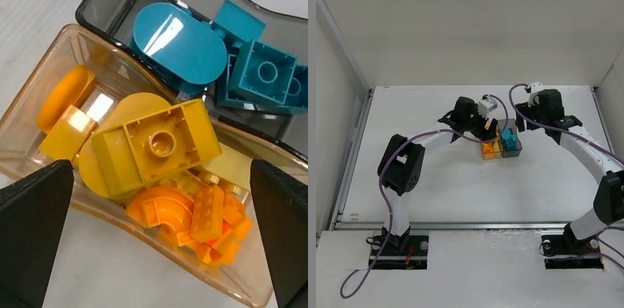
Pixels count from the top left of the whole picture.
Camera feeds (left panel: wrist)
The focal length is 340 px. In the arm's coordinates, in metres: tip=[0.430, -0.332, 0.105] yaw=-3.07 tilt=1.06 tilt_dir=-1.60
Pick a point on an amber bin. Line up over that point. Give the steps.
Amber bin: pixel (13, 163)
Going straight down, the gripper lands at: (152, 169)
Error right in the image ≈ -0.069 m
Error up in the image ≈ 0.004 m
Image right, in the arm's axes = (cos(yaw), sin(yaw)) = (cos(-3.07), sin(-3.07)) = (-0.997, -0.072)
Image up, in the arm's axes = (-sin(yaw), cos(yaw)) = (0.072, -0.997)
Move = error right · image right + error up · image up = -0.069 · (-0.997, -0.072) + 0.004 · (0.072, -0.997) = (0.069, 0.001) m
New position = tip + move = (0.430, -0.332) + (0.069, 0.001) = (0.499, -0.331) m
Length of the move = √(0.069² + 0.001²) = 0.069 m
Lined up before moving (within 0.02 m)? 0.069 ≥ 0.02, so no
